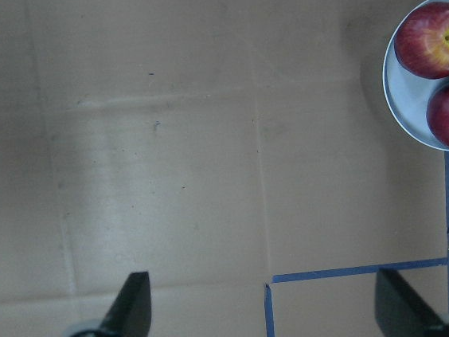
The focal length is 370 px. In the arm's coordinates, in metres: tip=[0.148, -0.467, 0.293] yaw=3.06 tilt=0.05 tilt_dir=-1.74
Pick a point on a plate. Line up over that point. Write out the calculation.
Plate: at (409, 92)
Going straight down, the gripper lands at: (243, 182)
Gap right in the picture ≈ 0.199 m
Gap up in the picture ≈ 0.106 m
Picture right, in the arm's axes = (cos(yaw), sin(yaw)) = (cos(3.06), sin(3.06)) = (-0.997, 0.082)
Picture up, in the arm's axes = (-sin(yaw), cos(yaw)) = (-0.082, -0.997)
Move = gap right · picture right + gap up · picture up = 0.199 · (-0.997, 0.082) + 0.106 · (-0.082, -0.997) = (-0.207, -0.089) m
Target = tip + move = (0.148, -0.467) + (-0.207, -0.089) = (-0.059, -0.556) m
Length of the move = √((-0.207)² + (-0.089)²) = 0.225 m
Lined up before moving (within 0.02 m)? 0.225 ≥ 0.02, so no
